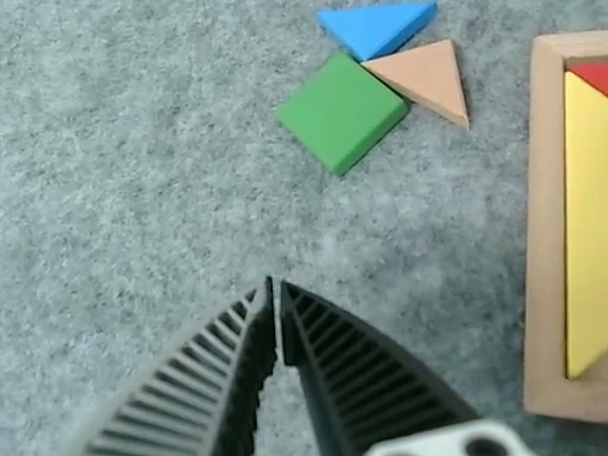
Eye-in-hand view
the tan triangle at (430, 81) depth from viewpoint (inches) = 7.3
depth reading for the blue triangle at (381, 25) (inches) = 7.8
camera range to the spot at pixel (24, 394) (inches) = 8.3
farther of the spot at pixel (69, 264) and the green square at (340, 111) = spot at pixel (69, 264)
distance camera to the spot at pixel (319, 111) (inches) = 7.7
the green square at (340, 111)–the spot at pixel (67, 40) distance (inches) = 6.1
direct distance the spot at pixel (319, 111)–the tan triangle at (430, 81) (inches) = 1.6
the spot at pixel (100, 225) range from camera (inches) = 8.8
